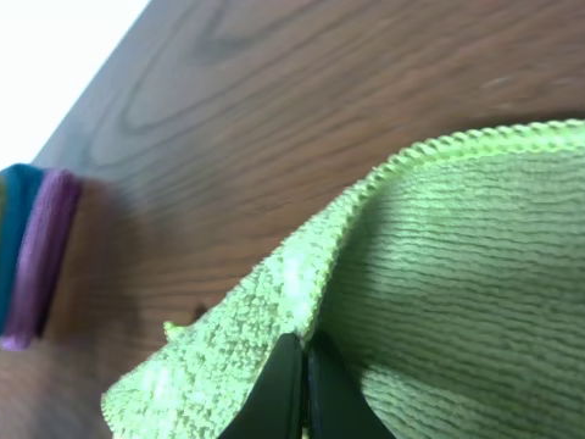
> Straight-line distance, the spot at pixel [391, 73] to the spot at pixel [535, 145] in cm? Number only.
4.6
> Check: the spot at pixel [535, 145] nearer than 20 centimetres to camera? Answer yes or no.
Yes.
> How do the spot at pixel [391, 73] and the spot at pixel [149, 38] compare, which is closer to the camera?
spot at pixel [391, 73]
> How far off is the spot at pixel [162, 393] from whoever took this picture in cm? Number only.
12.5
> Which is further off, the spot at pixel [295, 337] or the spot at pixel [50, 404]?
spot at pixel [50, 404]
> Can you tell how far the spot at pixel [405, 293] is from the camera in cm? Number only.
8.2
